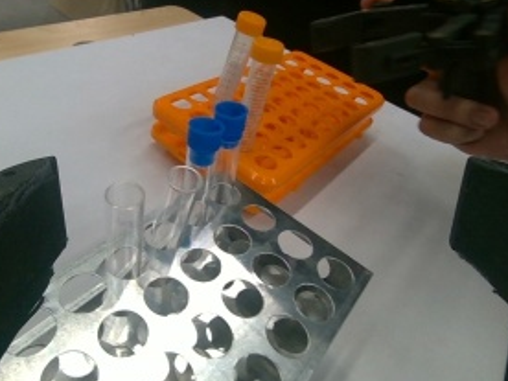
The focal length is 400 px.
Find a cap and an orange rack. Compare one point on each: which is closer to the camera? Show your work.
Cap: pixel (205, 129), depth ≈ 18.4 cm
Orange rack: pixel (323, 105), depth ≈ 38.6 cm
Depths: 18.4 < 38.6
Closer to the camera: cap
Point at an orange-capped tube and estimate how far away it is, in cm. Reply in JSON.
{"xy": [251, 23], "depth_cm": 28.4}
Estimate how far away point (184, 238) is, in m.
0.191
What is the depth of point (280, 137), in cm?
32.6
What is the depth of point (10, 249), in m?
0.067
